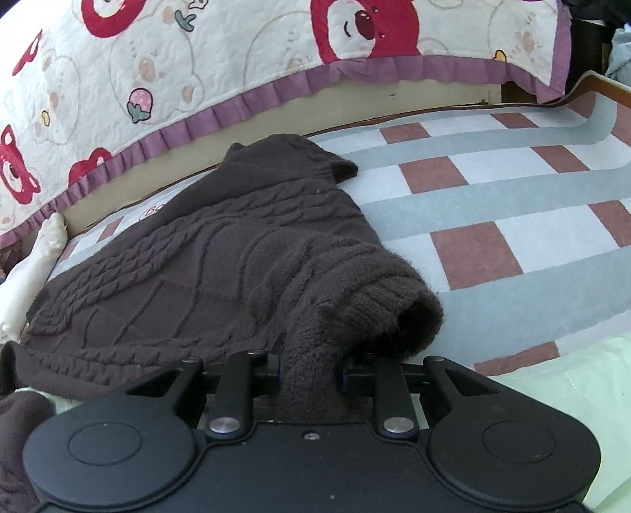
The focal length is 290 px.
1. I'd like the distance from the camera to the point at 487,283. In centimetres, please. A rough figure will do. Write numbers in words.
twenty centimetres
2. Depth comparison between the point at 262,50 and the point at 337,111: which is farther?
the point at 337,111
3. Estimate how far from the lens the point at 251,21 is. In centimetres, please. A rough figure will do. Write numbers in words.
thirty-two centimetres
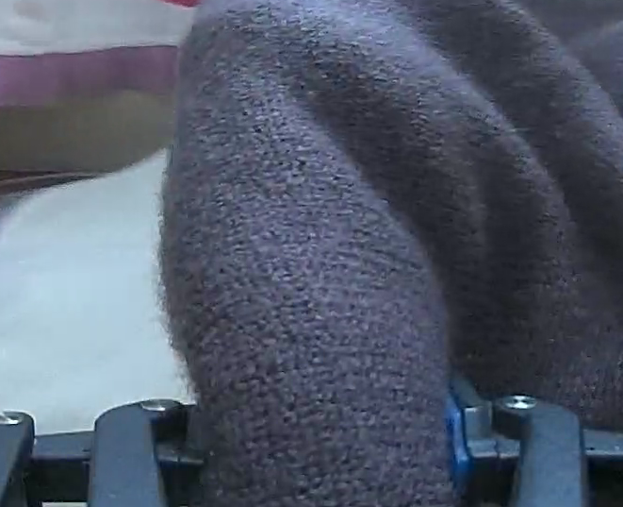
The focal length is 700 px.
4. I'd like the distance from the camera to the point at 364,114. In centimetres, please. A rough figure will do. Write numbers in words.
thirteen centimetres
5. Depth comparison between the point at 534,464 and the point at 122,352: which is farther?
the point at 122,352
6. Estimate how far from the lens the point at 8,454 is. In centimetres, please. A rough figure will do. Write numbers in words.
nine centimetres
